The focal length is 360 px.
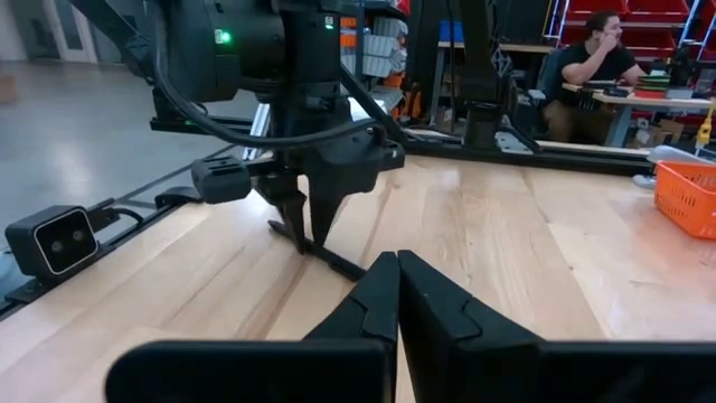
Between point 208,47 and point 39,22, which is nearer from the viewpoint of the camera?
point 208,47

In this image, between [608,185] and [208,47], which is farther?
[608,185]

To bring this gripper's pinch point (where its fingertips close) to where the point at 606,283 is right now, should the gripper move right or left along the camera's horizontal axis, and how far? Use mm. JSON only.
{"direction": "right", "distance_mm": 206}

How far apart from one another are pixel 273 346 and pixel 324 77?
0.257m

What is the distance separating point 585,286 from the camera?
1.019 ft

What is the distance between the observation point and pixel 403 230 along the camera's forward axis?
38.9 cm

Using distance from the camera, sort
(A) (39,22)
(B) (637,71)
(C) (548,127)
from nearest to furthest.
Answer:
(B) (637,71) → (C) (548,127) → (A) (39,22)

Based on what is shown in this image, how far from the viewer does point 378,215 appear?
42.0cm

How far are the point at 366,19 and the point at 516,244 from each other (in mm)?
2574

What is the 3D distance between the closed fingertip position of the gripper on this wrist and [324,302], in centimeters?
18.5

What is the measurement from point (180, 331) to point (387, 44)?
2.635m

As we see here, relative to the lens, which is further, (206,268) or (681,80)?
(681,80)

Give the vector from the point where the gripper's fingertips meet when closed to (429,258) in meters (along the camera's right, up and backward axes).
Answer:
(0.055, -0.033, -0.234)

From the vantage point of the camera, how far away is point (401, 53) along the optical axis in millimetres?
2721

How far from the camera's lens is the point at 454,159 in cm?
61.9

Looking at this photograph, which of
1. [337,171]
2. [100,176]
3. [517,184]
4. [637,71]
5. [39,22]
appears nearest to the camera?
[337,171]

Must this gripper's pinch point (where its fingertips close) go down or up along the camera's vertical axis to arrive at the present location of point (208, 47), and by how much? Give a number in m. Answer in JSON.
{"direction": "up", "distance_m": 0.105}

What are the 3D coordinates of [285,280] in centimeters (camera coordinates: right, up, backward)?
(-6.2, -6.4, -30.3)

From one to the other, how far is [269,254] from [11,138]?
4018mm

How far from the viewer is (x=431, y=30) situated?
3.364 meters

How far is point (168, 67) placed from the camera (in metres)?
0.208

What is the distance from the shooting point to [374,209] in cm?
43.2

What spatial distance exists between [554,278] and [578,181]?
0.952 ft

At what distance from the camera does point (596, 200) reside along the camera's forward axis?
480 mm

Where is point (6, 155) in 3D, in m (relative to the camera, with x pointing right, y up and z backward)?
(-2.704, 0.374, -2.747)

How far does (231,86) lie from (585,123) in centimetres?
300.8

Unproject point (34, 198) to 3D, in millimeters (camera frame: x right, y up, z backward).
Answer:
(-1967, 32, -2165)
